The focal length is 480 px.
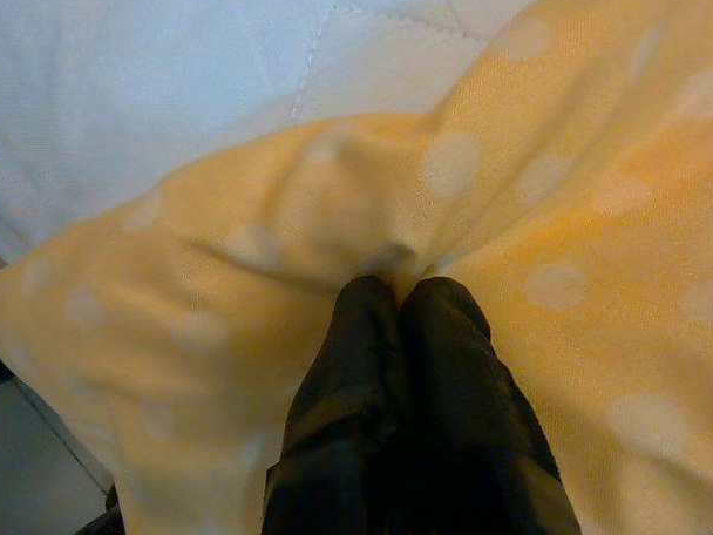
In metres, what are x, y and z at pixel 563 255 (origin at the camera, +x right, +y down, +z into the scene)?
(0.040, -0.002, 0.091)

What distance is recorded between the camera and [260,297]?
9.5 centimetres

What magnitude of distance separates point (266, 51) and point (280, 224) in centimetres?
4.6

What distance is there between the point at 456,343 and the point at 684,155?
0.061 m

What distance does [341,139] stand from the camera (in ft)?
0.292

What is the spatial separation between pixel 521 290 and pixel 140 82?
101 millimetres

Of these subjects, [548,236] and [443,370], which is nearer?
[443,370]

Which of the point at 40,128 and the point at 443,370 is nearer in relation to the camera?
the point at 443,370

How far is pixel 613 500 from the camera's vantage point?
0.292 ft

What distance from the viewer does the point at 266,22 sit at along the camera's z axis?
0.351 feet

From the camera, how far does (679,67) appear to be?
84mm

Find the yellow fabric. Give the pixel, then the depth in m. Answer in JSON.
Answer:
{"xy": [382, 246], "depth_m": 0.087}

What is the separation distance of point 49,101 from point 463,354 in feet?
0.389

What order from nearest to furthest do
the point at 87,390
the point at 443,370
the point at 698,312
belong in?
the point at 443,370 < the point at 698,312 < the point at 87,390

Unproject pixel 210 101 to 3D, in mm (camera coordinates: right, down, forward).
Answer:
(-35, -40, 112)

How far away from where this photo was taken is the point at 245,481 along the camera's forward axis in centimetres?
10.7

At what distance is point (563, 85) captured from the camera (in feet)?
0.264

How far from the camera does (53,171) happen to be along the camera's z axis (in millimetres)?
124
